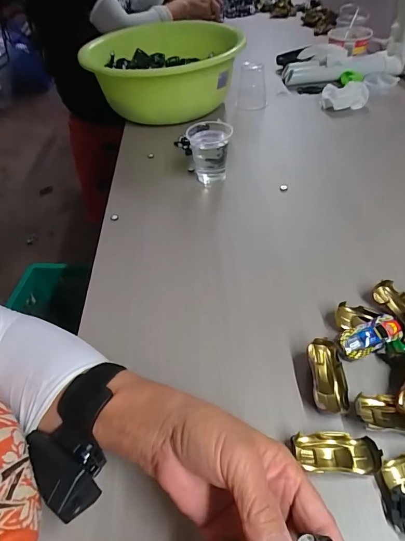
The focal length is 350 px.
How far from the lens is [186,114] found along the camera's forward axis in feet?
2.162

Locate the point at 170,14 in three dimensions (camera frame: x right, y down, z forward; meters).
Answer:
(-0.095, -0.752, 1.026)

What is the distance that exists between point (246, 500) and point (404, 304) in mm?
271

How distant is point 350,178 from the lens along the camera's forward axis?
1.897 feet

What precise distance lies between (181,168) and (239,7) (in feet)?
2.828

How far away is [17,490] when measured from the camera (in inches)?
8.76

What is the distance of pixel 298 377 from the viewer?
0.325 m

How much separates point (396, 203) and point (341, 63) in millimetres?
388

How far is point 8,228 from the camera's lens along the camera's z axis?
164.8 centimetres

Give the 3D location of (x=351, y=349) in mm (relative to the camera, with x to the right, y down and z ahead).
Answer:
(138, 73, 323)

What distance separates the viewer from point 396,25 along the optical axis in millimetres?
703

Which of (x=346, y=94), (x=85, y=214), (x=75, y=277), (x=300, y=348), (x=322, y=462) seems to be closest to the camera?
(x=322, y=462)

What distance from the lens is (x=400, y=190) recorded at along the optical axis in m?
0.561

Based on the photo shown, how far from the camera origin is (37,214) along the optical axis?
5.765 ft

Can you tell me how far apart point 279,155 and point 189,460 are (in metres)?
0.491

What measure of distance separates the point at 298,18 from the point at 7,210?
1505mm

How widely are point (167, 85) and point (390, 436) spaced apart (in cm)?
57.5

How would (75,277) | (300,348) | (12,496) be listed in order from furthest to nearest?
(75,277) → (300,348) → (12,496)

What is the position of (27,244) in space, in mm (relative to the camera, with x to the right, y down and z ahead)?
(-803, -118, 1604)

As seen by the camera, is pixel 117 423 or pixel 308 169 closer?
pixel 117 423

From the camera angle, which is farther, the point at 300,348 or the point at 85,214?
the point at 85,214

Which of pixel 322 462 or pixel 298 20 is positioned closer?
pixel 322 462

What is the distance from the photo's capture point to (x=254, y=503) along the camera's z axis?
184 millimetres
